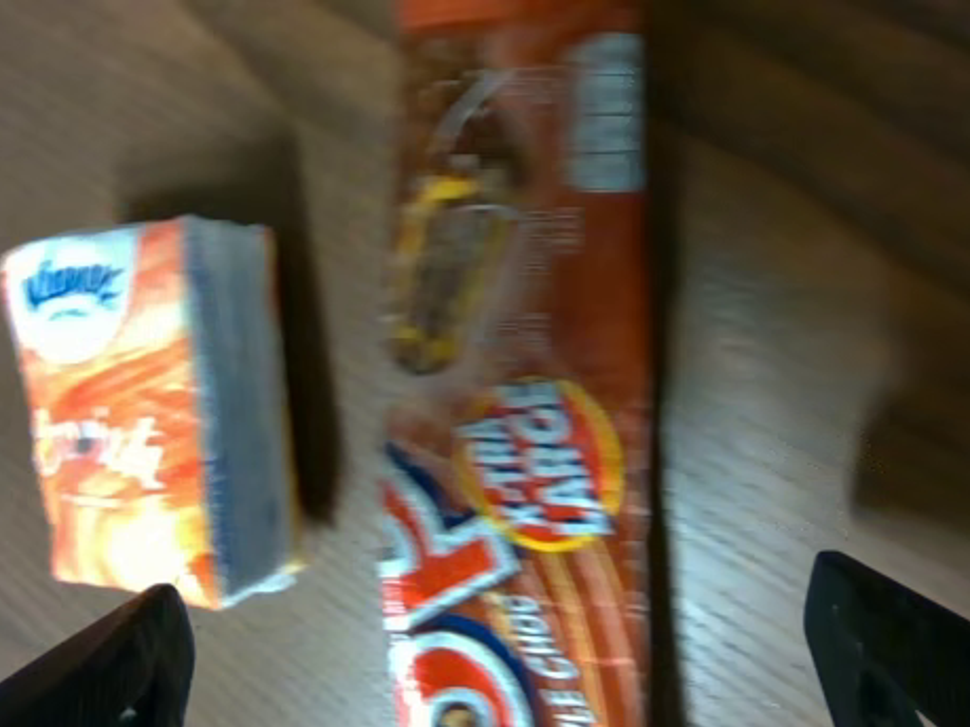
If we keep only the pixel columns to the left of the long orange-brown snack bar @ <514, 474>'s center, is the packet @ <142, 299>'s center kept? yes
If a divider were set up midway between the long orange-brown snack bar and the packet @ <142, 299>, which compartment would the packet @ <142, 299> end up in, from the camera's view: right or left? left
